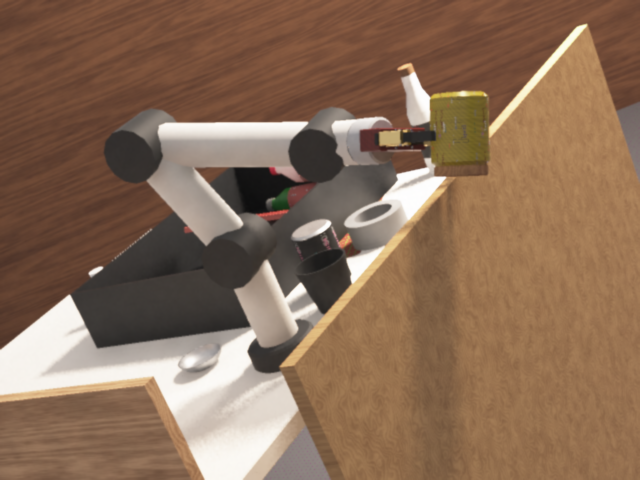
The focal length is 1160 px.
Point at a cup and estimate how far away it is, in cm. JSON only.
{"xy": [325, 277], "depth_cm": 188.8}
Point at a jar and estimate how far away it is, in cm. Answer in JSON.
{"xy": [460, 134], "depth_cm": 152.5}
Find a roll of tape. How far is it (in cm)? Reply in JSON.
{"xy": [376, 224], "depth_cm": 211.3}
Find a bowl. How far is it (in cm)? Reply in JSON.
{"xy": [200, 358], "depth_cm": 195.6}
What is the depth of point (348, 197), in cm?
229.3
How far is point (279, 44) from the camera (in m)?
4.58
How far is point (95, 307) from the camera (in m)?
2.18
